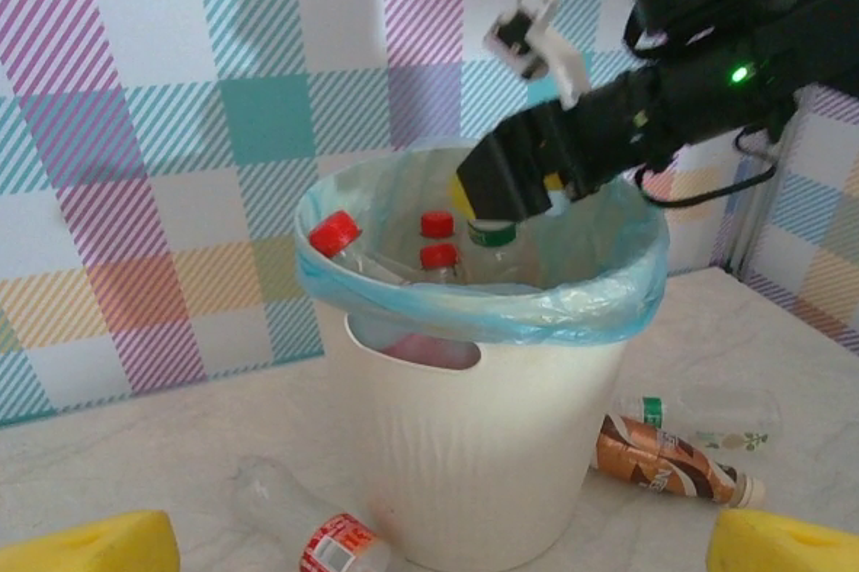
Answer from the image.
1. Robot self-check: advance 92 cm in gripper direction; still short of the light blue bag at x=602, y=247?
No.
2. Should the end effector go left or right so it's aligned with the light blue bag at x=602, y=247?
right
